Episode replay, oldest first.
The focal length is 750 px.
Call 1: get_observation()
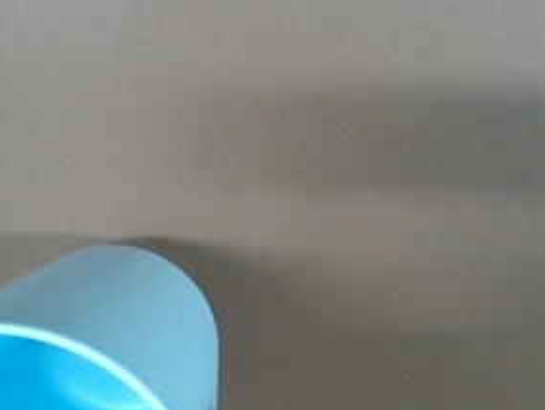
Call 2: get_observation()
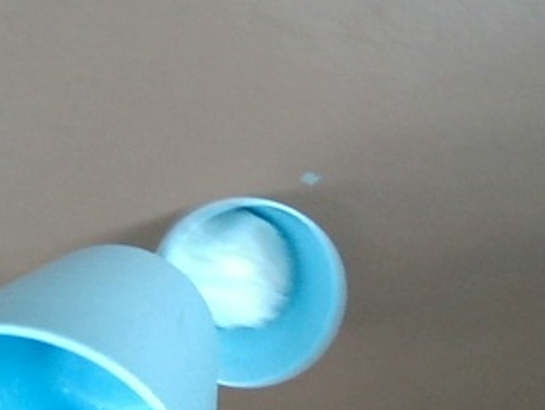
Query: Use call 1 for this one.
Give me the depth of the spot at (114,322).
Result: 15.1 cm
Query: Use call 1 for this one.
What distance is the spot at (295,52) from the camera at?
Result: 21.3 cm
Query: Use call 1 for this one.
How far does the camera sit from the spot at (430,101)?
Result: 21.9 cm
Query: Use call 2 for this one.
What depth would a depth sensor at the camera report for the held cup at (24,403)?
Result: 19.6 cm
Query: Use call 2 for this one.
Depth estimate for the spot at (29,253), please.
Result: 35.3 cm
